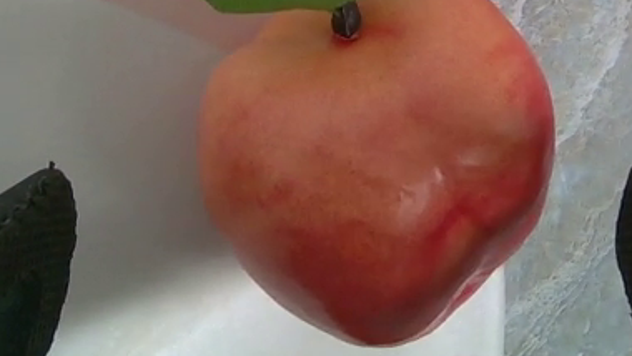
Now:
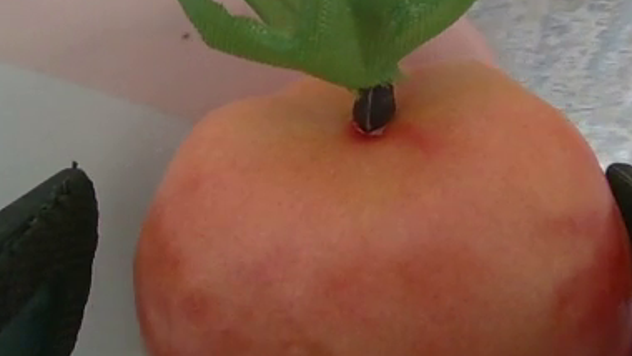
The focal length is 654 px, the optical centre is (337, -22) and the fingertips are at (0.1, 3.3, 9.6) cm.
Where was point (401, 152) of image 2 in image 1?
[378, 42]
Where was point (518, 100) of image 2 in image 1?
out of view
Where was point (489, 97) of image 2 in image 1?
out of view
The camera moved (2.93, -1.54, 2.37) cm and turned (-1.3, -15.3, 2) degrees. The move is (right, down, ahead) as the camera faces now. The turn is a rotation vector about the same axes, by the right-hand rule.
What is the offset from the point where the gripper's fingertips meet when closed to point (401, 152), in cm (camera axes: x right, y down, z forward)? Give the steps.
Match in image 1: (378, 42)
Lens distortion: small
With the camera's turn undone = (378, 42) rotated by (1.3, 15.3, -2) degrees = (563, 25)
Shift in x = 563 - 401 = 162 px
Pixels from centre = 563 - 337 = 226 px
Depth = (focal length * move right - pixels from centre * move ahead) / shift = (654 * 2.93 - 226 * 2.37) / 162 = (1916.22 - 535.62) / 162 = 1380.6 / 162 = 8.5 cm
Right of the camera = (x - centre x) * depth / focal length = (401 - 337) * 8.5 / 654 = 0.8 cm
Down from the camera = (y - centre y) * depth / focal length = (152 - (-22)) * 8.5 / 654 = 2.3 cm
Offset = (right, down, depth) - fingertips = (0.8, 2.3, 8.5) - (0.1, 3.3, 9.6) = (0.7, -1.0, -1.1) cm
Between the fingers? maybe
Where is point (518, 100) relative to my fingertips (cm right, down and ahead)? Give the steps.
Match in image 1: out of view, so can't triangulate
Depth by eye: about 8.2 cm
Right of the camera = (x - centre x) * depth / focal length = (518 - 337) * 8.2 / 654 = 2.3 cm
Down from the camera = (y - centre y) * depth / focal length = (100 - (-22)) * 8.2 / 654 = 1.5 cm
Offset = (right, down, depth) - fingertips = (2.3, 1.5, 8.2) - (0.1, 3.3, 9.6) = (2.2, -1.8, -1.4) cm
Between the fingers? no
